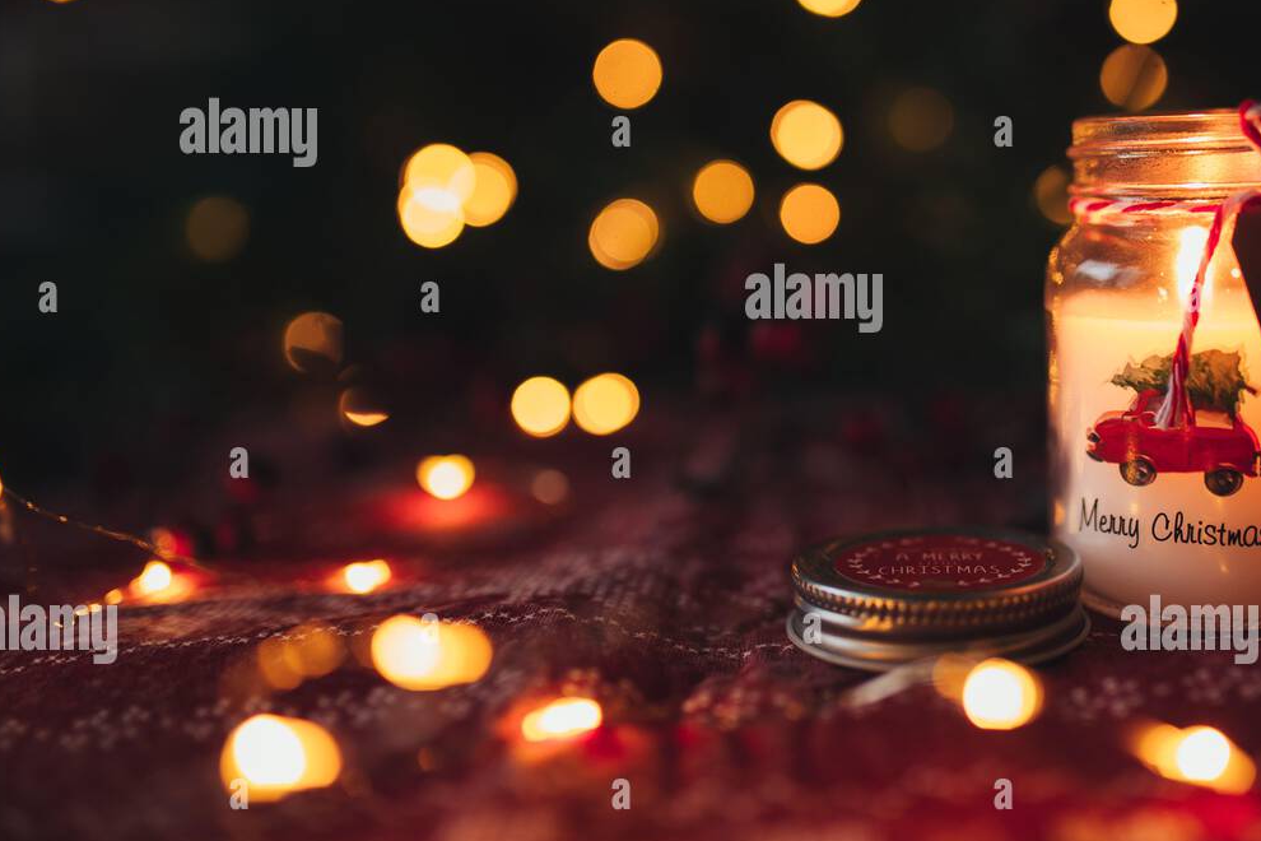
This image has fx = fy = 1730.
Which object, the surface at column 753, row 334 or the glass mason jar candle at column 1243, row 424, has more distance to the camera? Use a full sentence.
Of the two, the surface at column 753, row 334 and the glass mason jar candle at column 1243, row 424, the farther is the surface at column 753, row 334.
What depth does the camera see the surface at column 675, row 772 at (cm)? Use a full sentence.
The range from the camera to the surface at column 675, row 772 is 32.5cm.
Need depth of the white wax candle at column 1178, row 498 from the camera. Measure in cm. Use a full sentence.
The camera is separated from the white wax candle at column 1178, row 498 by 36.9cm.
